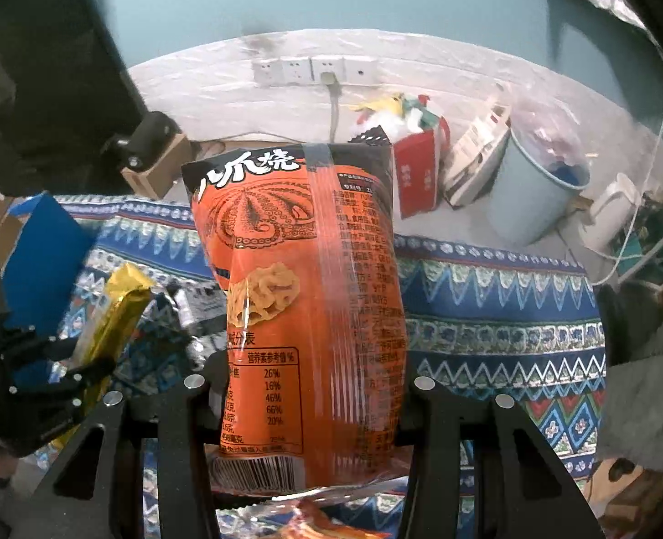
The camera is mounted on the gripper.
**Question:** depth from camera for the spot at pixel (125, 170)
Give it in m. Tell me briefly.
**Answer:** About 0.754 meters.

**Question:** Could you estimate how far the spot at pixel (265, 376) is from the camera? Give it in m. Tell me briefly.
**Answer:** I'd say 0.065 meters.

**Question:** The orange octopus-print snack bag located at (307, 283) from the pale blue bucket located at (535, 192), distance? Give it in m. Tell me briefly.
**Answer:** Best guess: 0.638 meters.

**Question:** i need the depth for the pale blue bucket located at (535, 192)
Give it in m. Tell me briefly.
**Answer:** Approximately 0.483 meters.

**Question:** Guess how far the orange octopus-print snack bag located at (307, 283) is from the lens. Give it in m. Tell me briefly.
**Answer:** Approximately 0.074 meters.

**Question:** Estimate the real-world distance between the spot at pixel (180, 373) and the spot at pixel (339, 429). Give it in m. Tell me briefly.
**Answer:** Around 0.222 meters, point to point.

**Question:** distance camera the spot at pixel (180, 373)
Give it in m. Tell me briefly.
**Answer:** It's 0.225 meters away.

**Question:** Next, the distance between the spot at pixel (247, 76) and the spot at pixel (538, 274). Give it in m. Tell me briefly.
**Answer:** 0.817 meters

